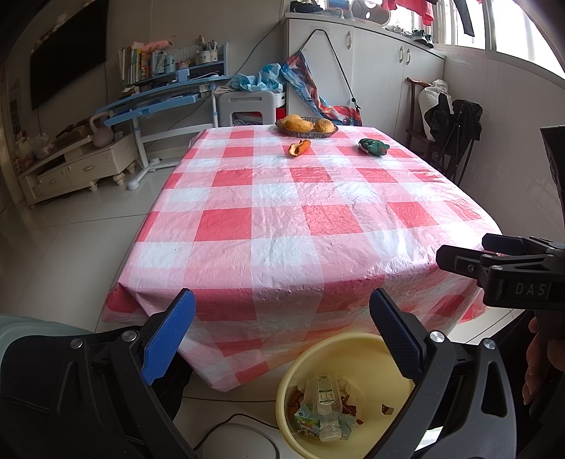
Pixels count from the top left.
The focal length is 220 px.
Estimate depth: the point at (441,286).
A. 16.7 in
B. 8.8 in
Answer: B
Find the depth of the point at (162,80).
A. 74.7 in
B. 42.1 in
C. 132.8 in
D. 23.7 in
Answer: B
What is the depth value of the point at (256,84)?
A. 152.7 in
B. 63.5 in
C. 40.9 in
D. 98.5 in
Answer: C
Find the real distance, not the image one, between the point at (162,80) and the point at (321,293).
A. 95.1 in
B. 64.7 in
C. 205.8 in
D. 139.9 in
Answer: B
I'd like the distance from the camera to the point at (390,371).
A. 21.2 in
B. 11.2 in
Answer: B
